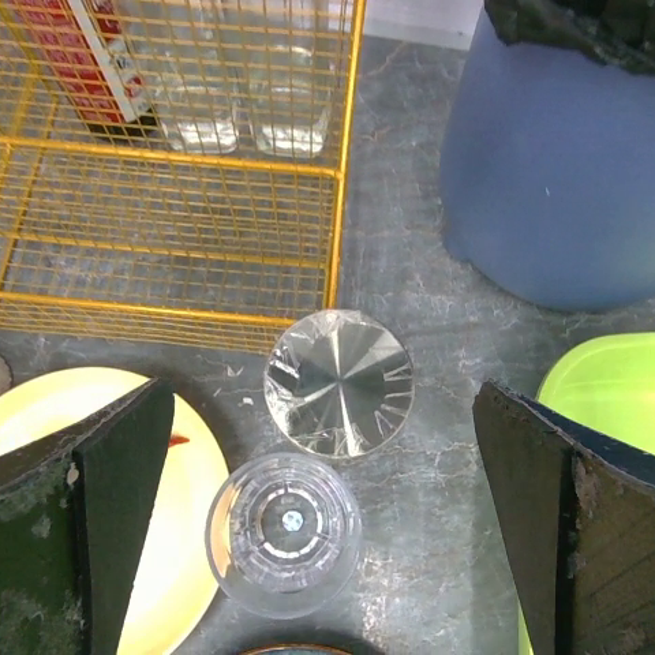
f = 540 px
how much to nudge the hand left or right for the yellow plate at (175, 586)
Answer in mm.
left by 98 mm
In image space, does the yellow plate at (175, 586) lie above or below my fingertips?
below
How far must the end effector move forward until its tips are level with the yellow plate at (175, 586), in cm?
approx. 1.0 cm
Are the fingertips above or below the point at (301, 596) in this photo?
above
